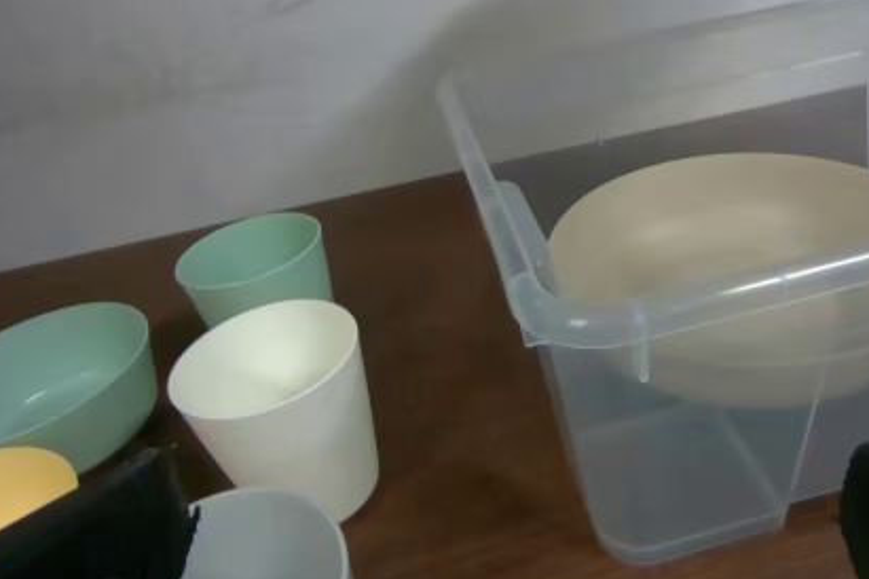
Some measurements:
Prompt: Sideways move to line up with the pale green bowl @ column 51, row 387, please. Report lengths in centimeters. Reply in plain English.
Response: The left/right displacement of the pale green bowl @ column 51, row 387 relative to the tool tip is 28.6 cm to the left.

Prompt: What forward distance along the tool axis separates the fingertips from the pale green bowl @ column 51, row 387 in centimeters? Reply in plain English.
Response: Along where the gripper points, the separation between its tips and the pale green bowl @ column 51, row 387 is 26.1 cm.

